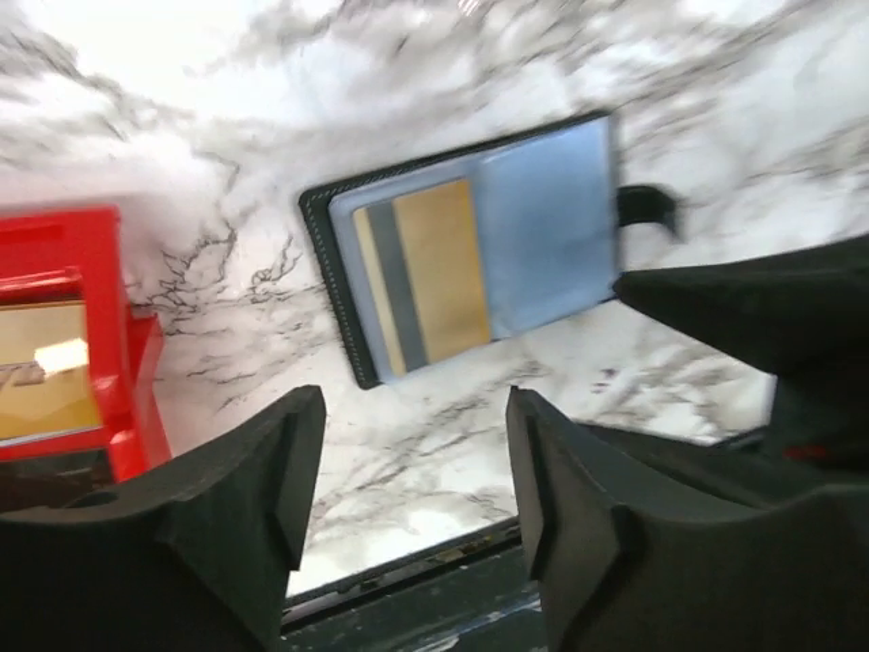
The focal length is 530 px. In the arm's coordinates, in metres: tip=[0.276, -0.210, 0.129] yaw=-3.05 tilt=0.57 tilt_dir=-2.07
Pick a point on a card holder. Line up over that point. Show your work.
Card holder: at (459, 250)
Spot straight below the gripper: (344, 285)
Offset right in the image ≈ 0.054 m
Offset up in the image ≈ 0.012 m
Image right, in the arm's axes = (cos(yaw), sin(yaw)) = (cos(-3.05), sin(-3.05)) = (-0.996, -0.091)
Image up, in the arm's axes = (-sin(yaw), cos(yaw)) = (0.091, -0.996)
Move = offset right × image right + offset up × image up = 0.054 × (-0.996, -0.091) + 0.012 × (0.091, -0.996) = (-0.053, -0.017) m
New position = tip + move = (0.276, -0.210) + (-0.053, -0.017) = (0.223, -0.227) m
Distance to move = √((-0.053)² + (-0.017)²) = 0.056 m
Already lined up (within 0.02 m)? 0.056 ≥ 0.02, so no
